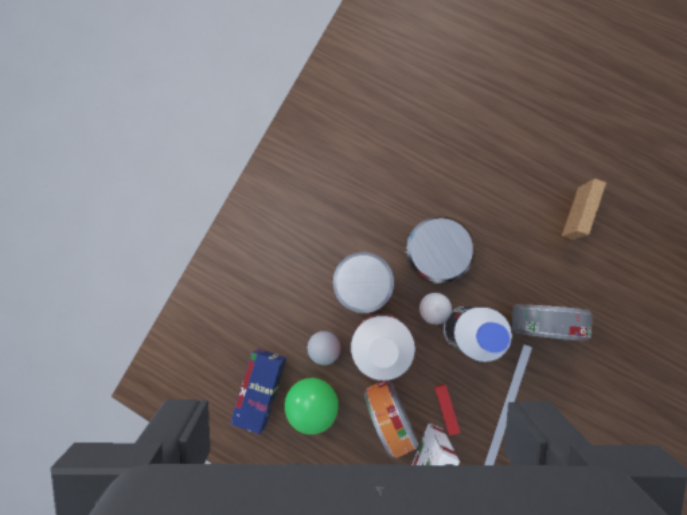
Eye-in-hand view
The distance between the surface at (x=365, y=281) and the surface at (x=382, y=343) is 6.9 cm.
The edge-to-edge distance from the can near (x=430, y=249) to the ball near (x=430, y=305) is 1.3 cm.
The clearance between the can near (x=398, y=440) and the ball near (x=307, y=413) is 3.6 cm.
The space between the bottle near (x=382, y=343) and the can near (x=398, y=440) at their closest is 1.0 cm.
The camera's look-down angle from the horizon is 83°.
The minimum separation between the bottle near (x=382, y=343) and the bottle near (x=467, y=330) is 4.7 cm.
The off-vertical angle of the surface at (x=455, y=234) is 90°.
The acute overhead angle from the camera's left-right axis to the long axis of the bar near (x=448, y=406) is 74°.
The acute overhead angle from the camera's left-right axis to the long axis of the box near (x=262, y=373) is 74°.
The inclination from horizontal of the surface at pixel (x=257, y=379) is 0°.
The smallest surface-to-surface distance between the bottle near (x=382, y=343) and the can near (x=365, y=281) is 0.7 cm.
